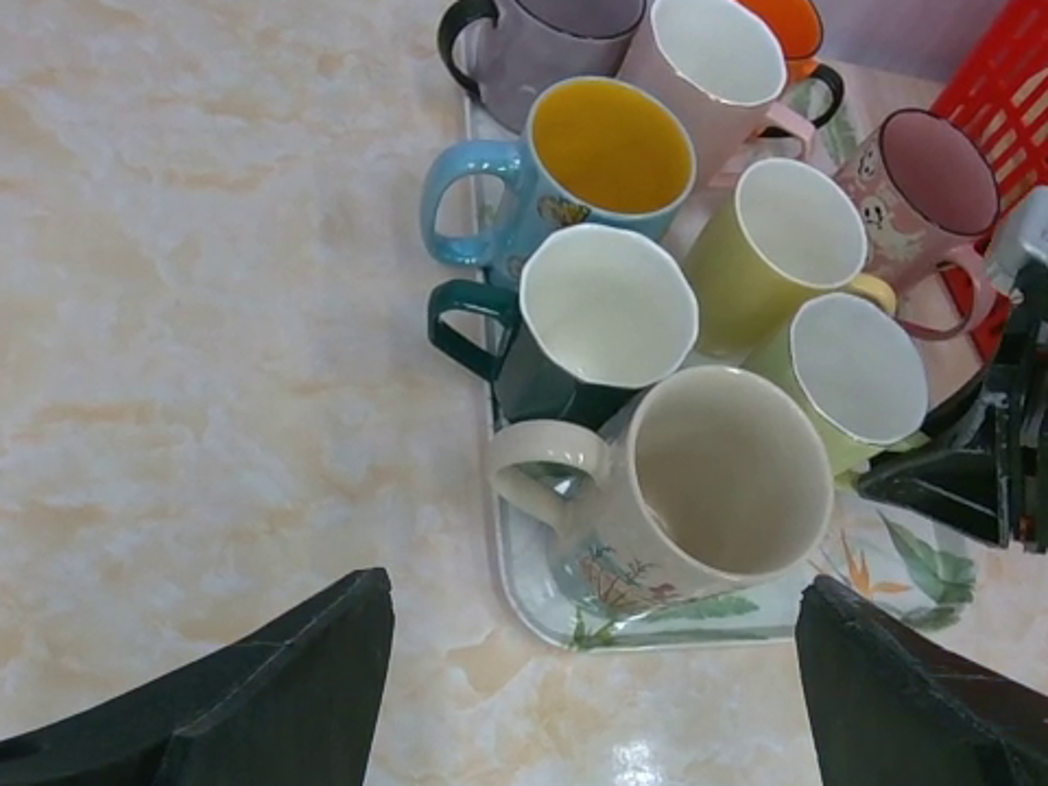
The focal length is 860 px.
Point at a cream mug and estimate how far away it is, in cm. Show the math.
Position in the image: (706, 498)
Endpoints: (555, 530), (821, 444)
Span in the image = sqrt((821 - 555)^2 + (530 - 444)^2) = 280 px
True span: about 12.6 cm
Distance from the camera = focal length * true span / span in the image = 860 * 12.6 / 280 = 38.7 cm
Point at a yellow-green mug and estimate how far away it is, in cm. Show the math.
Position in the image: (846, 361)
Endpoints: (796, 315), (905, 446)
Span in the image = sqrt((905 - 796)^2 + (446 - 315)^2) = 170 px
True span: about 8.2 cm
Distance from the camera = focal length * true span / span in the image = 860 * 8.2 / 170 = 41.5 cm
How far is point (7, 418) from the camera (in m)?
0.388
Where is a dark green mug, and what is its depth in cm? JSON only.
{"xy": [599, 324], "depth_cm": 39.2}
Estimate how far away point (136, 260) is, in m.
0.434
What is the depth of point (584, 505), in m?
0.369
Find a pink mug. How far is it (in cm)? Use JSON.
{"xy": [918, 182], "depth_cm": 47.3}
